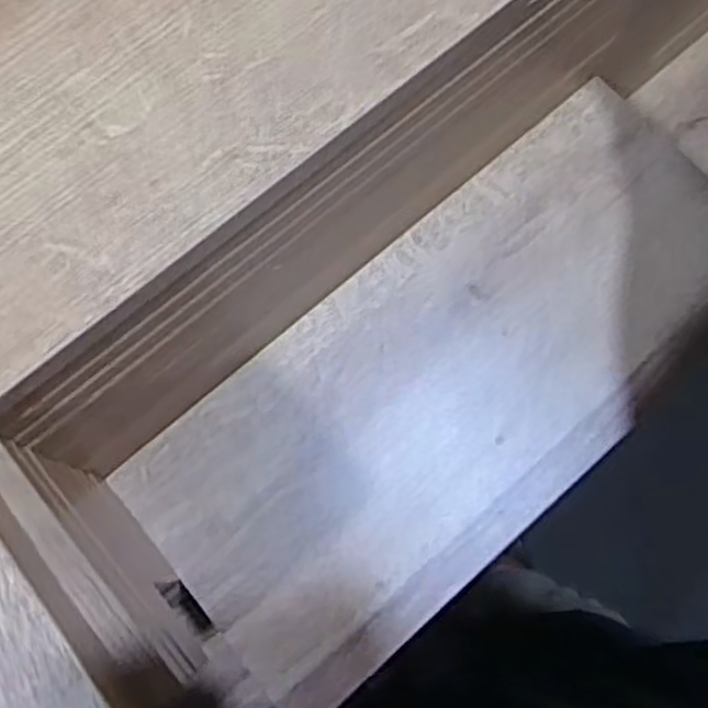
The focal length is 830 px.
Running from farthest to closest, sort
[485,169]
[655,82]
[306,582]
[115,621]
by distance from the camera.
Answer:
1. [655,82]
2. [485,169]
3. [306,582]
4. [115,621]

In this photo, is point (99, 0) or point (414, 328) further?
point (414, 328)

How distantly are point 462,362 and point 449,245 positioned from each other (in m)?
0.056

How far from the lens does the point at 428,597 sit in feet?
1.150

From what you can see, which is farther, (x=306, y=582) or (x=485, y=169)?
(x=485, y=169)

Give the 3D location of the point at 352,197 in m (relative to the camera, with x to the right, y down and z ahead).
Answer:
(0.000, -0.055, 0.291)

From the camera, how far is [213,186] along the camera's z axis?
233 millimetres

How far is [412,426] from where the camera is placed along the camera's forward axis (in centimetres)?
36.3

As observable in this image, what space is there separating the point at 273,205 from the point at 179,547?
17.0cm

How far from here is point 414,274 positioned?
1.252 ft

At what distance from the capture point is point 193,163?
234 millimetres

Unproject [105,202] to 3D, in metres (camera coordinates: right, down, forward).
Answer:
(-0.070, -0.043, 0.231)

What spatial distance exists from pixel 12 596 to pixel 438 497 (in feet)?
0.634

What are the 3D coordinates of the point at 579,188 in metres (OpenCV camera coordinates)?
(0.106, -0.078, 0.393)

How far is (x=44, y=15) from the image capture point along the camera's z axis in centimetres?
24.6

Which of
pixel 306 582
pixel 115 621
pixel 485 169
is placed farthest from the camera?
pixel 485 169

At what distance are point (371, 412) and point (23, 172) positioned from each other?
7.19 inches

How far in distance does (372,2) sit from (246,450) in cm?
19.2

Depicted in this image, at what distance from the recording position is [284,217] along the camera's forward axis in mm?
261

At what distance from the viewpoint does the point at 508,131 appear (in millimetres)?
386

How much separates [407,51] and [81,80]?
0.098m

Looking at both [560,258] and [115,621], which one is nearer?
[115,621]

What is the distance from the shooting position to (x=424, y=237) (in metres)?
0.386
